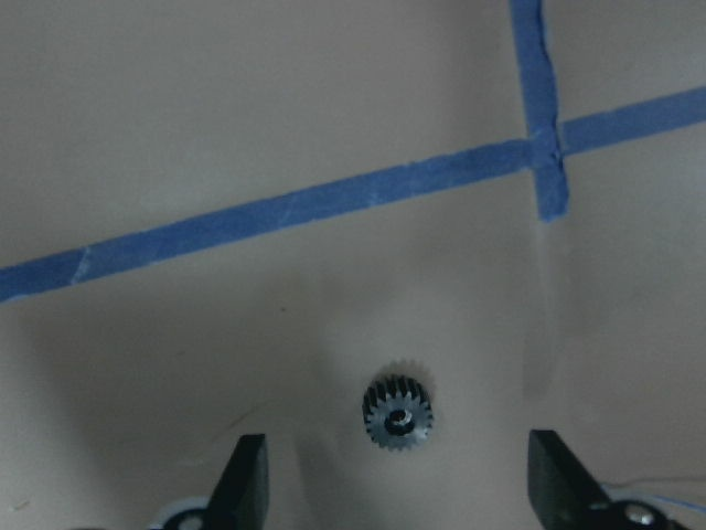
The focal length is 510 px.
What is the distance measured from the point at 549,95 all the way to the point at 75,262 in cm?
14.4

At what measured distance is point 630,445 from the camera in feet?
0.590

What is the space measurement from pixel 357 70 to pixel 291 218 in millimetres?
45

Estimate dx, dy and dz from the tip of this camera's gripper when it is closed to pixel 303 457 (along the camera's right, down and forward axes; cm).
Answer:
(-3.0, 0.7, 1.3)

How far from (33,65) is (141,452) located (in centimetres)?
12.0

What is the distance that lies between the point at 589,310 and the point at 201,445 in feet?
0.439

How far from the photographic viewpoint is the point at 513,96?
14.3 cm

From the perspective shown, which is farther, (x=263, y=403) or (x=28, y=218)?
(x=263, y=403)

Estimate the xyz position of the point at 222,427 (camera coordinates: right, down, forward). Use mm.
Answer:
(-44, 53, 168)

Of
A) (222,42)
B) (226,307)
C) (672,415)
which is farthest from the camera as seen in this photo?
(672,415)

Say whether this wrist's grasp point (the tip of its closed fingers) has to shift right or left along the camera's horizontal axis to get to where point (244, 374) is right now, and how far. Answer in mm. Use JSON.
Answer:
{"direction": "left", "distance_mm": 48}

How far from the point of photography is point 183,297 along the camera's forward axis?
0.505 feet

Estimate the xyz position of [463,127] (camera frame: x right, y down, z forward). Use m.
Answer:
(0.031, -0.040, 0.145)

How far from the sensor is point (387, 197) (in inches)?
5.87

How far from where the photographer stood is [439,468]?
0.583ft

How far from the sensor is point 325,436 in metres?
0.171

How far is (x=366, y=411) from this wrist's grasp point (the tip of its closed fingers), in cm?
1.5

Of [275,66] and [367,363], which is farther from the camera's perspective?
[367,363]

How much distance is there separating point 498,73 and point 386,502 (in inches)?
5.71

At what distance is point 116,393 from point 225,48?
11.0cm

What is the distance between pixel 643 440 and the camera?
18.0 centimetres

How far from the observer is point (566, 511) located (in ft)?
0.402

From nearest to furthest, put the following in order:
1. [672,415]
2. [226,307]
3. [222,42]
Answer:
1. [222,42]
2. [226,307]
3. [672,415]

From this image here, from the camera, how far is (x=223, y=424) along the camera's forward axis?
0.549ft

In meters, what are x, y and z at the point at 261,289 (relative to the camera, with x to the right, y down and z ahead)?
(-0.028, 0.007, 0.155)

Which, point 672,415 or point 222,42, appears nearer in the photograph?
point 222,42

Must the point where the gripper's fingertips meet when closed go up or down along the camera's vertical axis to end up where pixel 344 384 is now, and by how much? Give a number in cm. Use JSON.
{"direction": "up", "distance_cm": 1.9}
